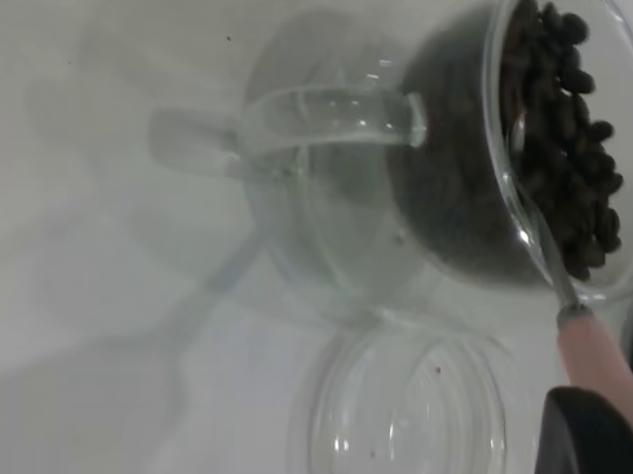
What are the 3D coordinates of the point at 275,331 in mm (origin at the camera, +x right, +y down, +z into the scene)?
(-12, 29, 240)

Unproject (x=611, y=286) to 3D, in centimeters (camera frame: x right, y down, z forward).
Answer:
(8.1, 1.3, 21.6)

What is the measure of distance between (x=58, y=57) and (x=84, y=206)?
3.8cm

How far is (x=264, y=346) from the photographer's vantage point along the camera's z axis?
0.237 metres

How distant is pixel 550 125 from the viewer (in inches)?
8.31

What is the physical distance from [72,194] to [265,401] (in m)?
0.082

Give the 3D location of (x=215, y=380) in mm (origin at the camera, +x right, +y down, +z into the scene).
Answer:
(-29, 41, 223)

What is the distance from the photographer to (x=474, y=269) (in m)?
0.212

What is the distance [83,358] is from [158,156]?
0.059 m

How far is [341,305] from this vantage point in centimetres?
25.9

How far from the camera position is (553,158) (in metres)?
0.207

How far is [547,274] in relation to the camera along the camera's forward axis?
0.187 m

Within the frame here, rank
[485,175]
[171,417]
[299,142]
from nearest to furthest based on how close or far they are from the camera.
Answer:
[485,175] < [171,417] < [299,142]

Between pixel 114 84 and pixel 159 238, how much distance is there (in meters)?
0.042

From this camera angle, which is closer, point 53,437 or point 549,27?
point 53,437

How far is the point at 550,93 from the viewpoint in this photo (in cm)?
21.2

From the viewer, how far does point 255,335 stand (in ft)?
0.769

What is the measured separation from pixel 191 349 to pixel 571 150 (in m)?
0.117

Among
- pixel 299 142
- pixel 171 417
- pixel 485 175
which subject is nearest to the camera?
pixel 485 175

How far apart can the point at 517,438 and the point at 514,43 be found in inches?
6.84

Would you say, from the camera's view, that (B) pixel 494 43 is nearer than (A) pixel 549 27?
Yes

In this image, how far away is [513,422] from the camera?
0.314m

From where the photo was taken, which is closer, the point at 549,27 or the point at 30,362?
the point at 30,362
